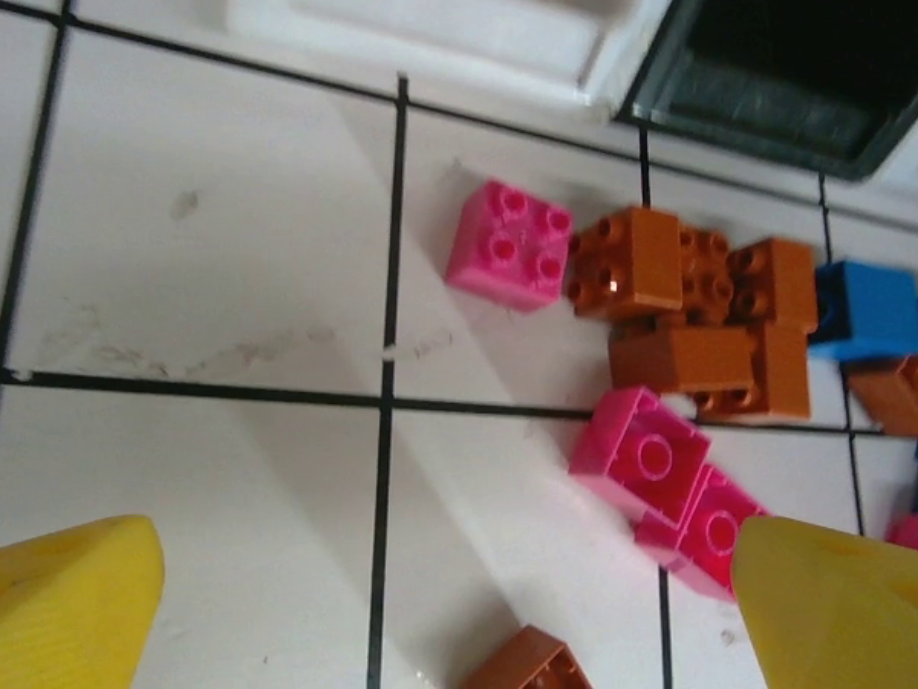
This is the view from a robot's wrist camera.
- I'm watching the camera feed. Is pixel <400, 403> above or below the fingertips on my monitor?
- Pixel <400, 403> appears above the fingertips in the image.
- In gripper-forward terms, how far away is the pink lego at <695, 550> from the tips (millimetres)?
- Roughly 67 mm ahead of the tips.
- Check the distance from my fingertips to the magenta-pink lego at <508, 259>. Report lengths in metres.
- Distance is 0.101 m.
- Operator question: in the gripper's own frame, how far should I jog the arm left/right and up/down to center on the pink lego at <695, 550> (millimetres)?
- The alignment correction needed for the pink lego at <695, 550> in gripper coordinates is 78 mm to the right and 73 mm down.
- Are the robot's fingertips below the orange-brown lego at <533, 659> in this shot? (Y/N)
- N.
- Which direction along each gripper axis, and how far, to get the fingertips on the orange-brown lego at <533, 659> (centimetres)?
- Shift 2.4 cm to the right, 8.0 cm down and 3.6 cm forward.
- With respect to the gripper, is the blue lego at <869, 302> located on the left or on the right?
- From what I can see, right.
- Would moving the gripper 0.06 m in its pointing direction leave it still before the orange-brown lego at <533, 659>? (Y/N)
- N.
